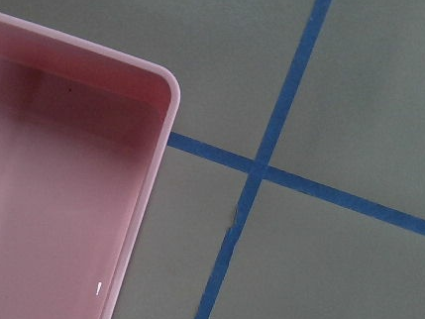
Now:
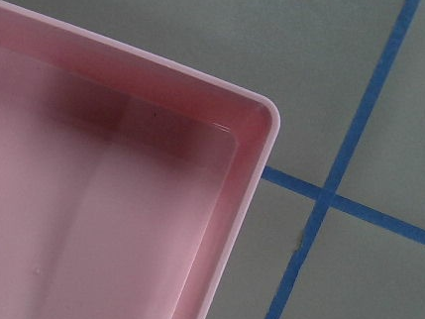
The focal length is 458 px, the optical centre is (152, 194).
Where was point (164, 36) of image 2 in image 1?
[75, 2]
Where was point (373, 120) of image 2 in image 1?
[305, 84]
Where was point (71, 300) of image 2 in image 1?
out of view
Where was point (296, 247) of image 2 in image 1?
[230, 224]
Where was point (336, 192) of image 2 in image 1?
[268, 164]
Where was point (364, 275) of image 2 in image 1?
[301, 250]
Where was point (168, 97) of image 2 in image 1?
[78, 70]
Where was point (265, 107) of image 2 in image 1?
[164, 77]
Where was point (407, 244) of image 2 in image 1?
[345, 214]
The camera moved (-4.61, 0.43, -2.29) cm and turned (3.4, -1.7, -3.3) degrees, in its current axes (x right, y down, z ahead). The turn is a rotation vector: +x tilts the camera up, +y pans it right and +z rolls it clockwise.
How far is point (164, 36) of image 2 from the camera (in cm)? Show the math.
Same point in image 1: (75, 2)
Lens distortion: small
Corrected for the turn = (75, 2) rotated by (-3.4, 1.7, 3.3) degrees = (101, 30)
Shift in x = 101 - 164 = -63 px
Pixels from centre = 101 - 152 = -51 px
Depth = (focal length · move right - pixels from centre · move ahead) / shift = (458 · (-4.61) - (-51) · (-2.29)) / (-63) = (-2111.38 - 116.79) / (-63) = -2228.17 / (-63) = 35.4 cm
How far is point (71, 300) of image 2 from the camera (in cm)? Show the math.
Same point in image 1: out of view, so can't triangulate
Depth by eye ≈ 36.3 cm
